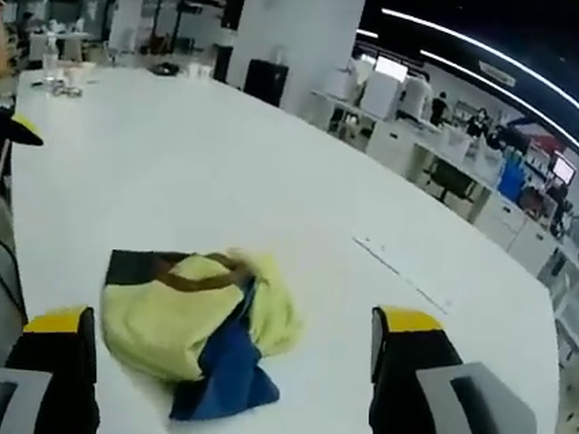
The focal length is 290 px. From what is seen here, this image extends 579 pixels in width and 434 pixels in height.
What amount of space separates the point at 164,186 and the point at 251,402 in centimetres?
42.6

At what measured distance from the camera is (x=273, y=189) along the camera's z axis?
0.663m

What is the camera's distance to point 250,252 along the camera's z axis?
1.505 ft

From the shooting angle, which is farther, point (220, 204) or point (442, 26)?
point (442, 26)

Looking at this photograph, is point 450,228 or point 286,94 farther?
point 286,94

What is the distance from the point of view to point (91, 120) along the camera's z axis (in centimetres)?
65.9

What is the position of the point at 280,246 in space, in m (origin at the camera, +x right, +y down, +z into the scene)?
(-0.016, 0.051, 0.499)

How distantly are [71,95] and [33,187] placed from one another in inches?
25.85

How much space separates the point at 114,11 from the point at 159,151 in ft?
22.082

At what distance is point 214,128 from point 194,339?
0.771 metres

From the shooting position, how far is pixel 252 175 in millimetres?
685

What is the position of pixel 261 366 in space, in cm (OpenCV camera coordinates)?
(-2.6, 17.5, 30.2)

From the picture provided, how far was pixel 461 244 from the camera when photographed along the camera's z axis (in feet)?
2.533

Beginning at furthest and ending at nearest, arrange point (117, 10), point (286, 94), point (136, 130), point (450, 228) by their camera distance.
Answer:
point (117, 10)
point (286, 94)
point (450, 228)
point (136, 130)

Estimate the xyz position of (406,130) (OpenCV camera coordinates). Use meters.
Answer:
(1.093, -0.742, 2.397)

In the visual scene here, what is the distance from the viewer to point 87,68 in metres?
0.924

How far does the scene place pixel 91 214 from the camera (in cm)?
38.3

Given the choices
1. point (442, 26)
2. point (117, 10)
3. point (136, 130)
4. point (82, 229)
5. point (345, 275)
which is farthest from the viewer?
point (117, 10)

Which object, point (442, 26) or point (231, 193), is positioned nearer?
point (231, 193)

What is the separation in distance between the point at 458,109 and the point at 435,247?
6758 mm

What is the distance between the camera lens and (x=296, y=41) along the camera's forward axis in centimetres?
259.7

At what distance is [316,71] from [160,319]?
3179 mm

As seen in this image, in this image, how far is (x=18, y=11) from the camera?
2.829m
